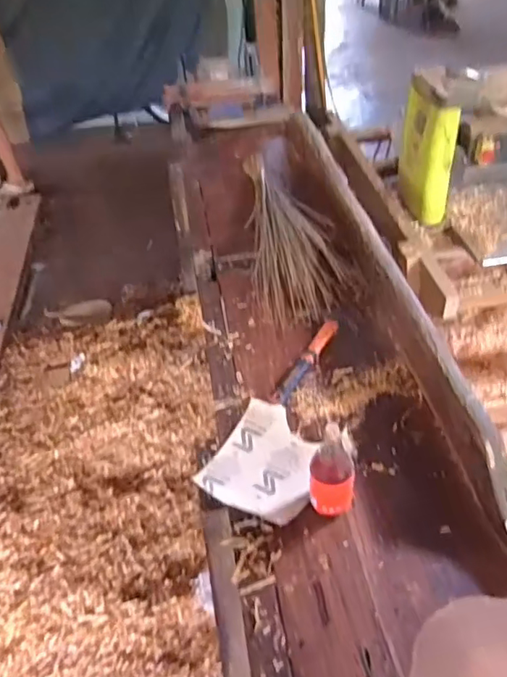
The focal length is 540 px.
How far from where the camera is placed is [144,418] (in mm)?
1934

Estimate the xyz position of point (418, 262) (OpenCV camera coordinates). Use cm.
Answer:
(44.5, -20.1, 142.8)

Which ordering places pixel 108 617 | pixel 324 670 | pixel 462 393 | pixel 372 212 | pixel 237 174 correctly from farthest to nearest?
pixel 237 174
pixel 372 212
pixel 108 617
pixel 462 393
pixel 324 670

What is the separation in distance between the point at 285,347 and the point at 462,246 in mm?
659

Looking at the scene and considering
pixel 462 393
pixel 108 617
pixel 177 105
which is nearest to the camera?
pixel 462 393

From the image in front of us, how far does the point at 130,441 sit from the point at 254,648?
1.232m

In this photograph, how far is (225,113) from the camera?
7.149 feet

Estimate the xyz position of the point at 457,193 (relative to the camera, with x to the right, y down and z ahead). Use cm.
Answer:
(65.3, -46.2, 170.2)

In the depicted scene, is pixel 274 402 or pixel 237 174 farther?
pixel 237 174

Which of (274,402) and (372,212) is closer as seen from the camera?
(274,402)

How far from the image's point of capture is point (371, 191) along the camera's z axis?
177.3 centimetres

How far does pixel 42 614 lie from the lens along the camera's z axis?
4.894 feet

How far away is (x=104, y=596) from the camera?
4.846 ft

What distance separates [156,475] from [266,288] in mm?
789

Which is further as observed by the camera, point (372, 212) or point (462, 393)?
point (372, 212)

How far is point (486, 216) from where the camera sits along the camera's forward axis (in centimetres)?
159.4

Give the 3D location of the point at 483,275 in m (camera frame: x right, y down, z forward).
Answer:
(0.631, -0.171, 1.442)

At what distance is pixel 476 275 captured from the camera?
144.1cm

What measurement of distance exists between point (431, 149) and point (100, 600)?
4.976 feet

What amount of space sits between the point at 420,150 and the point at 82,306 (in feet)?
5.479

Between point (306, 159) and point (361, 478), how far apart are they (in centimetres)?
122.2

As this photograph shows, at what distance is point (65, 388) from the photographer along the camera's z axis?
2131mm

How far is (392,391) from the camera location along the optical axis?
1.070 metres
